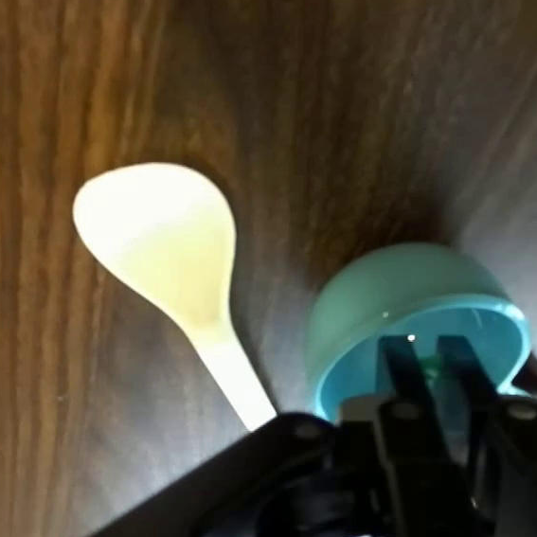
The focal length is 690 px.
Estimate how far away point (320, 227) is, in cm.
19.1
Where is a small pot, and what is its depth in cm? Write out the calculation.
Location: (389, 281)
Endpoints: (306, 342), (515, 305)
Span in the image = sqrt((515 - 306)**2 + (342 - 305)**2) = 212 px
Physical span ~ 5.3 cm
Depth = focal length * physical span / span in the image = 690 * 5.3 / 212 = 17.2 cm
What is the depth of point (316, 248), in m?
0.196
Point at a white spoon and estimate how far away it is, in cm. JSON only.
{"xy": [168, 239], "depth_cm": 17.7}
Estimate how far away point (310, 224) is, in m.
0.190
